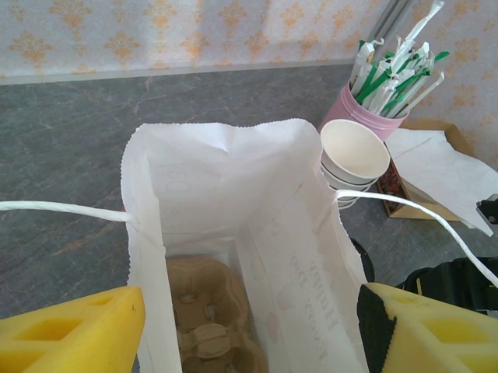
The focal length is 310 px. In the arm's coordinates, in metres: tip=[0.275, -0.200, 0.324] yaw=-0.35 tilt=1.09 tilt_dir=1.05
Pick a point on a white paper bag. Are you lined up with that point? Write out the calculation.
White paper bag: pixel (237, 196)
Where the gripper would land if it went straight down: (172, 371)
Error right in the image: about 0.027 m
Error up in the image: about 0.122 m
Image right, in the arm's axes = (cos(yaw), sin(yaw)) = (cos(-0.35), sin(-0.35)) = (0.939, -0.343)
Image up, in the arm's axes = (-sin(yaw), cos(yaw)) = (0.343, 0.939)
Move = error right * image right + error up * image up = 0.027 * (0.939, -0.343) + 0.122 * (0.343, 0.939) = (0.067, 0.105) m
New position = tip + move = (0.275, -0.200) + (0.067, 0.105) = (0.342, -0.095) m
Distance to move = sqrt(0.067^2 + 0.105^2) = 0.125 m
Lined up (within 0.02 m)? 0.125 >= 0.02, so no
